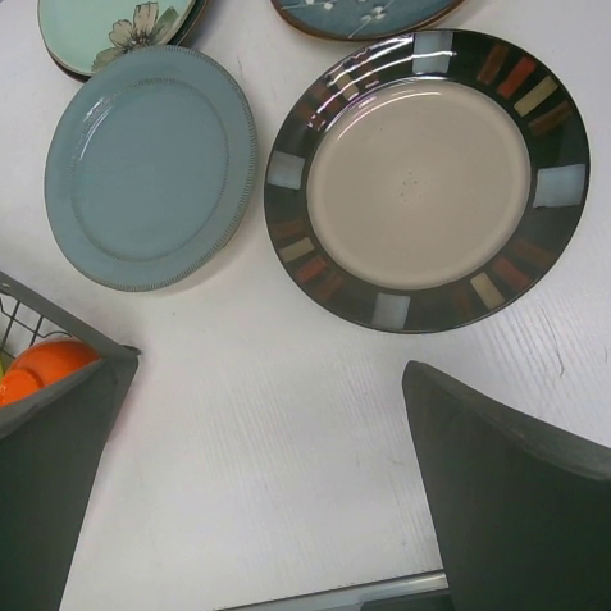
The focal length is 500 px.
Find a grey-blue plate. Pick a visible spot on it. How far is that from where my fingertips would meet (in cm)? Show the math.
Where the fingertips would meet: pixel (254, 373), depth ≈ 14.9 cm
Grey-blue plate: pixel (150, 178), depth ≈ 45.7 cm
Ahead = object depth − fingertip depth = 45.7 − 14.9 = 30.8 cm
Right of the fingertips ≈ -9.8 cm
Down from the fingertips ≈ -14.2 cm
Straight-line distance = √(ahead² + right² + down²) = √(30.8² + (-9.8)² + (-14.2)²) = 35.3 cm
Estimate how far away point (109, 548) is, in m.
0.48
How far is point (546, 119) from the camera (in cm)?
33.3
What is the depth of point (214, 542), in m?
0.44
